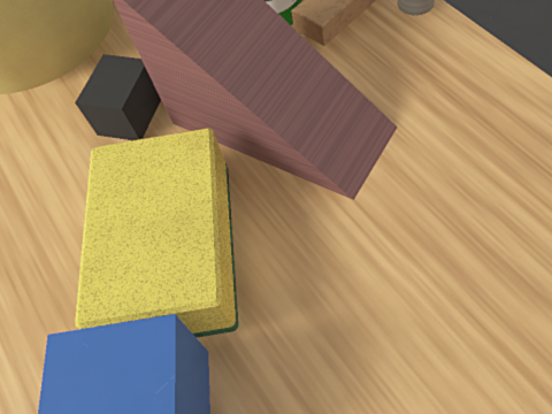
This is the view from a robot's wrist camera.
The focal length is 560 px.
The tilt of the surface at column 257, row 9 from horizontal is 39°.
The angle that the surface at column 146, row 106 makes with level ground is 90°.
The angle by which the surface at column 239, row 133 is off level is 90°.
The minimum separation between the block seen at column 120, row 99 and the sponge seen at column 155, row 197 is 1.1 inches.
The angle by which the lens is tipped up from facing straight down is 32°.
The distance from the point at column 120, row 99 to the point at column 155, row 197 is 3.2 inches.
